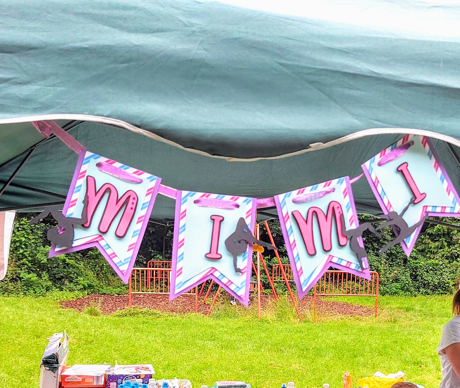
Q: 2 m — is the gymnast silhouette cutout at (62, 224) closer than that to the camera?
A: yes
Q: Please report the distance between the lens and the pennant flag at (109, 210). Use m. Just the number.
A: 1.37
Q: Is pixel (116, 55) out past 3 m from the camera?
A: no
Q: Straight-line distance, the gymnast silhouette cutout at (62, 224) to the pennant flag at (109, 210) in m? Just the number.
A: 0.08
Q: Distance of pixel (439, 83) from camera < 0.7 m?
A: no
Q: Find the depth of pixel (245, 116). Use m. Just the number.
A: 1.33
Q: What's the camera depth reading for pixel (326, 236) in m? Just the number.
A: 1.41
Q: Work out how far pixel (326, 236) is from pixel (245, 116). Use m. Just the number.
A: 0.26
